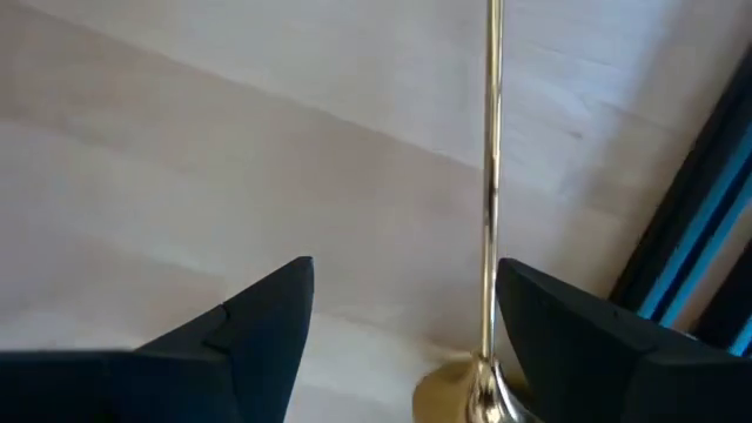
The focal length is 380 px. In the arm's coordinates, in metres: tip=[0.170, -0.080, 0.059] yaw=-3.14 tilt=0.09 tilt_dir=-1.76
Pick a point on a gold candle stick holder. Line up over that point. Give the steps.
Gold candle stick holder: at (490, 201)
Spot straight below the gripper: (394, 208)
Error right in the image ≈ 0.045 m
Error up in the image ≈ 0.003 m
Image right, in the arm's axes = (cos(yaw), sin(yaw)) = (cos(-3.14), sin(-3.14)) = (-1.000, -0.002)
Image up, in the arm's axes = (-sin(yaw), cos(yaw)) = (0.002, -1.000)
Move = error right * image right + error up * image up = 0.045 * (-1.000, -0.002) + 0.003 * (0.002, -1.000) = (-0.045, -0.003) m
New position = tip + move = (0.170, -0.080) + (-0.045, -0.003) = (0.125, -0.083) m
Distance to move = sqrt((-0.045)^2 + (-0.003)^2) = 0.045 m
Lined up before moving (within 0.02 m)? 0.045 >= 0.02, so no
